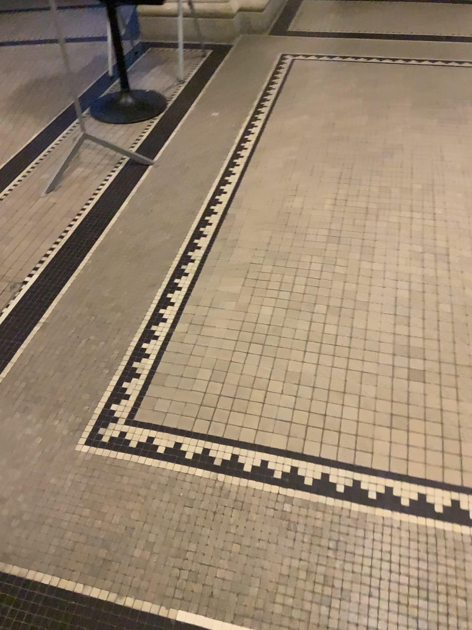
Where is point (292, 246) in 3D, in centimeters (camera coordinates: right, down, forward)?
(22, -24, 199)

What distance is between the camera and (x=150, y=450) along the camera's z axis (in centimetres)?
138

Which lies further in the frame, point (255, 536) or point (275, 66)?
point (275, 66)

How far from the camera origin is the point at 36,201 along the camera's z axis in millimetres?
2279

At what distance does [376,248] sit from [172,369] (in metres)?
0.91

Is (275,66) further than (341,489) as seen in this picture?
Yes

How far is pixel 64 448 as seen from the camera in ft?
4.58

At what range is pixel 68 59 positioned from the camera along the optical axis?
11.6 ft

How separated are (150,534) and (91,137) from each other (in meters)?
2.01

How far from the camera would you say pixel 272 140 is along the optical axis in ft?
8.56

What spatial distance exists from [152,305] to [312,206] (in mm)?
828

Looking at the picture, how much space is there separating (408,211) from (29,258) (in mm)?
1509

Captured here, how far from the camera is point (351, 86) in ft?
10.0

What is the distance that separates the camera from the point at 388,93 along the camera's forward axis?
2957 millimetres

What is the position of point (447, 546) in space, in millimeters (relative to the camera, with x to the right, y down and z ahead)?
(480, 537, 1175)

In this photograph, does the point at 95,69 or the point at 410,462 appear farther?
the point at 95,69

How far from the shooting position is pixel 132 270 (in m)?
1.92

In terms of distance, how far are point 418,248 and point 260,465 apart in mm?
1069

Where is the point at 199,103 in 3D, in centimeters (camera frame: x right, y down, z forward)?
(-20, -117, 296)

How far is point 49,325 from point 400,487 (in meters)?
1.18

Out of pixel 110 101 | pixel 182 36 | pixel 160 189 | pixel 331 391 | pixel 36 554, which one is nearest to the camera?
pixel 36 554

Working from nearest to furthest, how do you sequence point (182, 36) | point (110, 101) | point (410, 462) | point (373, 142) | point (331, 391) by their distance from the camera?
point (410, 462)
point (331, 391)
point (373, 142)
point (110, 101)
point (182, 36)

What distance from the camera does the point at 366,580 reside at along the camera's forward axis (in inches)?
44.6
